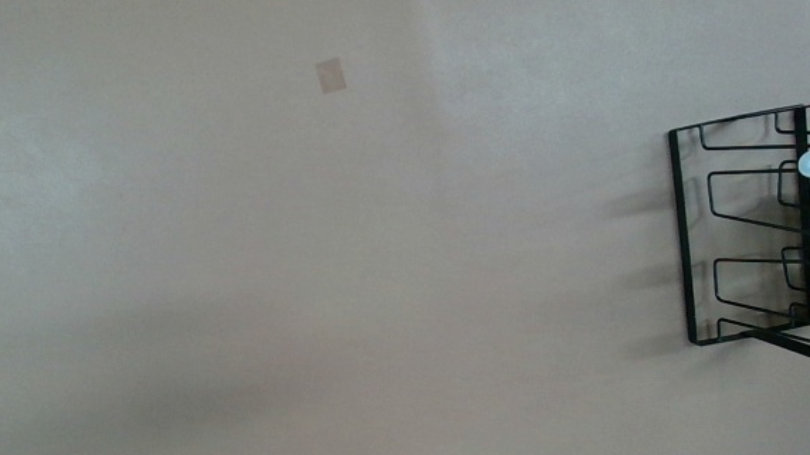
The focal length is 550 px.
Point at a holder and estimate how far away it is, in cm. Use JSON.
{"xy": [738, 233], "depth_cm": 56.0}
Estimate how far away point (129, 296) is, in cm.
55.1
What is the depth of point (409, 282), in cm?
55.7
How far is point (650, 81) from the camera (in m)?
0.54
